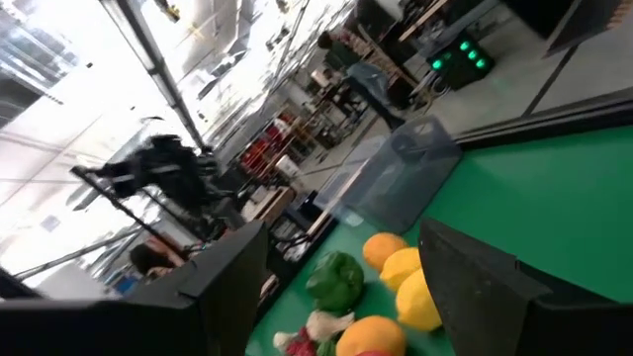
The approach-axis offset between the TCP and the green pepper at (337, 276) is 29.1 centimetres.
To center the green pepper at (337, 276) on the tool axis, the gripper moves 2.2 centimetres right and 24.3 centimetres down.
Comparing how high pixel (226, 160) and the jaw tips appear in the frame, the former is higher.
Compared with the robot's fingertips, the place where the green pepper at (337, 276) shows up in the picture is lower.
